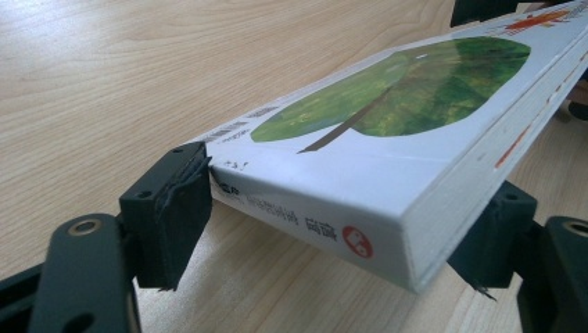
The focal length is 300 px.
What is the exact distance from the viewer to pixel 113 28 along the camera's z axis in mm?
196

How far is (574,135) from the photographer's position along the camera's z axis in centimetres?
23.9

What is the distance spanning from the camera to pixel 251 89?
0.193m

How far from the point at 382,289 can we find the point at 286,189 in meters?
0.100

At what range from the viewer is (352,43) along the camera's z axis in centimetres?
24.1

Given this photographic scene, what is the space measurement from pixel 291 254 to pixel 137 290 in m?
0.067

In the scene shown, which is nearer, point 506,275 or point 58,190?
point 506,275

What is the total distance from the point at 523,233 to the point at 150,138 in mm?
161

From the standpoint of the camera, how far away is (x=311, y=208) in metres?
0.066

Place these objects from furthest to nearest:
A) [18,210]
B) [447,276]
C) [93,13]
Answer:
[93,13] → [447,276] → [18,210]

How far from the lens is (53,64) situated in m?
0.171

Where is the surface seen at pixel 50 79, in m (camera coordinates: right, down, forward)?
(-0.135, -0.048, 0.166)

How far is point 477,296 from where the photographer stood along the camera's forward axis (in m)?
0.151

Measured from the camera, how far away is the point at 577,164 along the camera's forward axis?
8.67 inches

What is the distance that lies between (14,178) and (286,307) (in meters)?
0.135

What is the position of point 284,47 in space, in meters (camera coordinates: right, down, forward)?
(-0.007, -0.088, 0.221)

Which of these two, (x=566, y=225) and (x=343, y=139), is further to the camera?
(x=343, y=139)

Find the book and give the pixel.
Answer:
(387,146)
